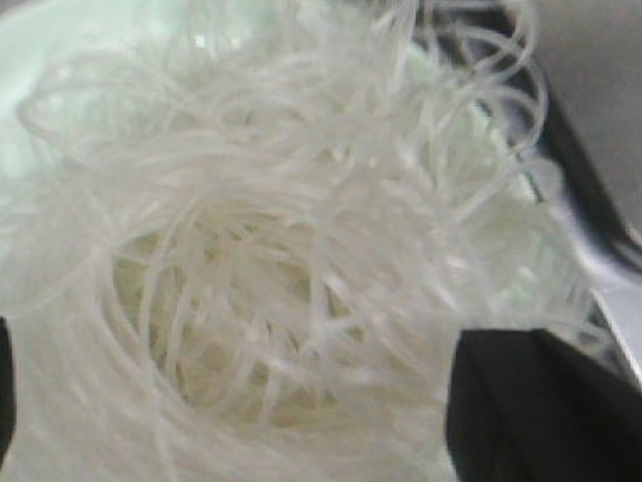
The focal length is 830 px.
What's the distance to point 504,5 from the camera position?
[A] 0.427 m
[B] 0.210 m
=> B
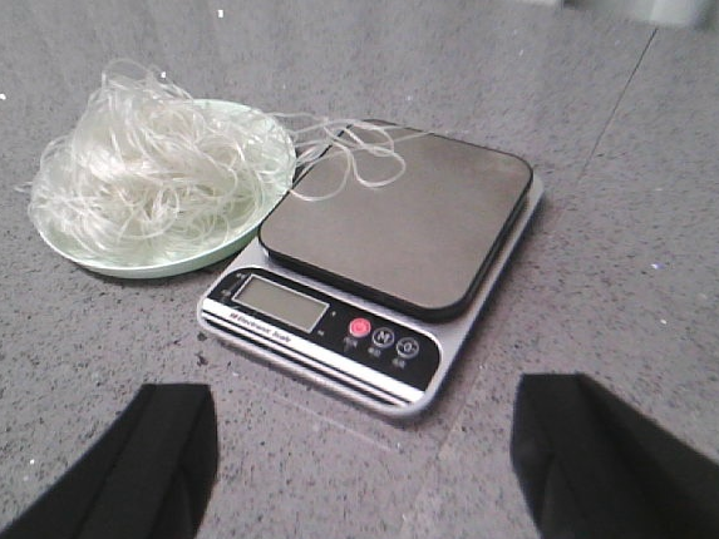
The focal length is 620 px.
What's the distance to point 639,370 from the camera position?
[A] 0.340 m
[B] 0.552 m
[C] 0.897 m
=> A
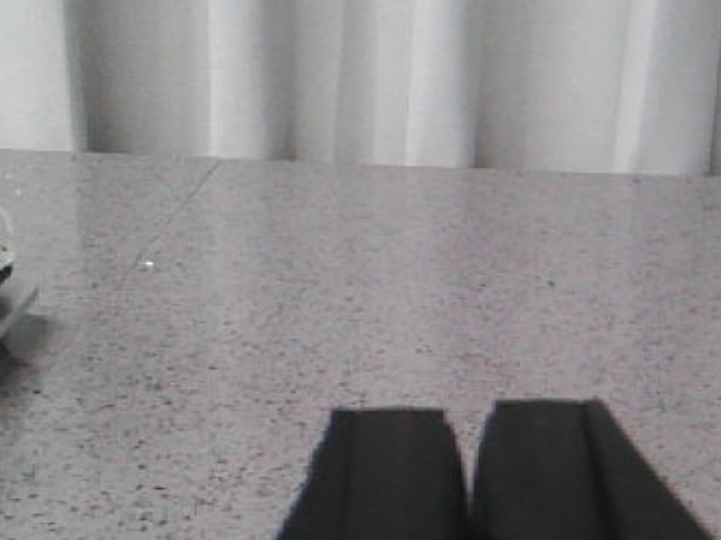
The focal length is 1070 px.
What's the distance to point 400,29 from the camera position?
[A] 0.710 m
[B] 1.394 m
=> A
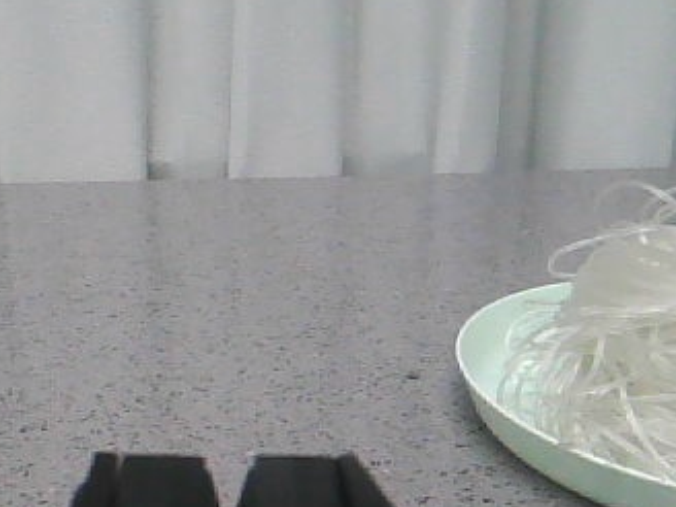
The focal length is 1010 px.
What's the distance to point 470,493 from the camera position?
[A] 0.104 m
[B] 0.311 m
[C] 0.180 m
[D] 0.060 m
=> B
